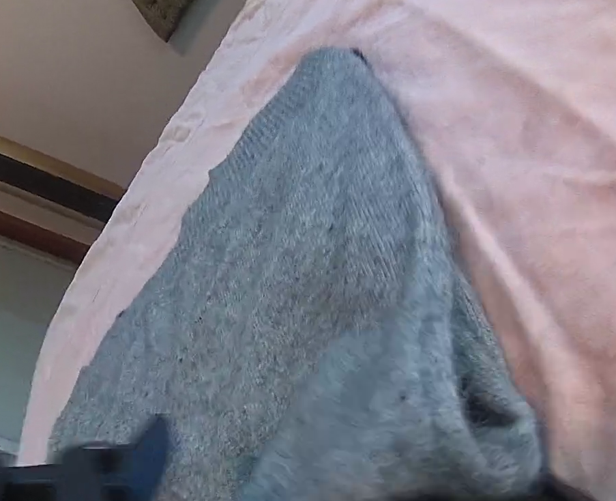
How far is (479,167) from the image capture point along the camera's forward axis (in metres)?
0.145

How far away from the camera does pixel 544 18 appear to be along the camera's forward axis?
13.9 centimetres

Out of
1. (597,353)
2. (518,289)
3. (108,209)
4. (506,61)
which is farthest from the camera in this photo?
(108,209)

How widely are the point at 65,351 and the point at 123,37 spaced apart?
0.936 metres

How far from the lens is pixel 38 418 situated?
2.003 feet

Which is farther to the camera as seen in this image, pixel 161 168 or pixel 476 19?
pixel 161 168

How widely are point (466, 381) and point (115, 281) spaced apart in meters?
0.457

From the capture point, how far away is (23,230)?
1.431 metres

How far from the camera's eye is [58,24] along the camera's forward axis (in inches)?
44.23

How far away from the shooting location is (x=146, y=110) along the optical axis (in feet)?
4.340

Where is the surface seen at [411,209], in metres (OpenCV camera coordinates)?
(0.030, -0.012, 0.147)

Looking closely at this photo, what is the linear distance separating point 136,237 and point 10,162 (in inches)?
33.92

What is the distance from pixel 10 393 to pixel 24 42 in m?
0.919

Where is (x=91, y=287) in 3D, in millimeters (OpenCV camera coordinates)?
(-267, 43, 589)

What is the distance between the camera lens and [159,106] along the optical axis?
132.9cm

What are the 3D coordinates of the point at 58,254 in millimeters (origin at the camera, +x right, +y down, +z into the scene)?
(-798, -2, 1496)

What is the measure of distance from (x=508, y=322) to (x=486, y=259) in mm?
20

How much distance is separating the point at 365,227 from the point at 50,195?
1.224 m

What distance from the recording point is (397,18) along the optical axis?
0.221 metres

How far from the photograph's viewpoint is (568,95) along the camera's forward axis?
12.3 centimetres

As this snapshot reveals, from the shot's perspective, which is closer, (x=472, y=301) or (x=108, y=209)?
(x=472, y=301)

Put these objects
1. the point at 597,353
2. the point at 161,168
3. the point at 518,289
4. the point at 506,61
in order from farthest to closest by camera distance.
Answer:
the point at 161,168 → the point at 506,61 → the point at 518,289 → the point at 597,353

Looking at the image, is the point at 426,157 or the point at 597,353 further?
the point at 426,157
